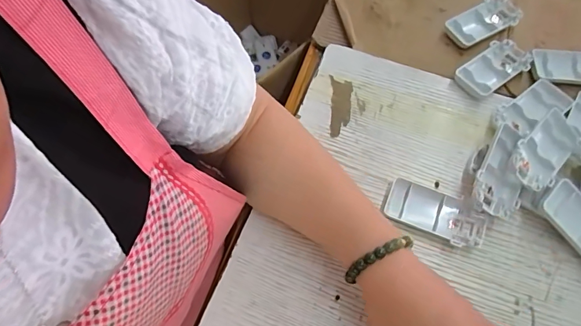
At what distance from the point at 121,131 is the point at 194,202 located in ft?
0.272

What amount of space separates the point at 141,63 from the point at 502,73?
0.417m

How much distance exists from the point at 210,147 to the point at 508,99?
13.44 inches

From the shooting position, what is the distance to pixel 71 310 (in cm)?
25.1

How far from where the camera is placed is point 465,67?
478 mm

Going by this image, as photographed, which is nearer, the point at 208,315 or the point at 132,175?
the point at 132,175

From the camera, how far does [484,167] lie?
15.33 inches

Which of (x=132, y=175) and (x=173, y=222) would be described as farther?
(x=173, y=222)

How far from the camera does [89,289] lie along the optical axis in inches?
9.89

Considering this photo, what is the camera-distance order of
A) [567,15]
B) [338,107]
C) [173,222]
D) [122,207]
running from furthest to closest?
[567,15], [338,107], [173,222], [122,207]

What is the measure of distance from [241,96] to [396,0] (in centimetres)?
32.2

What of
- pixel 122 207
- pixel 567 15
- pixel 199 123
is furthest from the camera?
pixel 567 15

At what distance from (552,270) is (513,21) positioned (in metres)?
0.305

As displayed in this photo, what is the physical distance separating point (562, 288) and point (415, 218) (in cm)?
14.3

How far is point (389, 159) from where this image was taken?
440 millimetres

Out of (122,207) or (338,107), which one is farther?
(338,107)

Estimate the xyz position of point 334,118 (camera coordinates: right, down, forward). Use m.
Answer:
(0.050, -0.050, 0.462)

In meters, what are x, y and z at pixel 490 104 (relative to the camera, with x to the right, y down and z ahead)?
(0.225, -0.066, 0.461)

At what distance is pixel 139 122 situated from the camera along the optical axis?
0.806 ft

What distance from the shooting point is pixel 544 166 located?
402 mm

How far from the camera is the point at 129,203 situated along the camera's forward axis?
24.6 centimetres

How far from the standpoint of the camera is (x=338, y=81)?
0.485 meters

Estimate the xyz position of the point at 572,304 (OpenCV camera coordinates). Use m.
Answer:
(0.255, 0.128, 0.371)
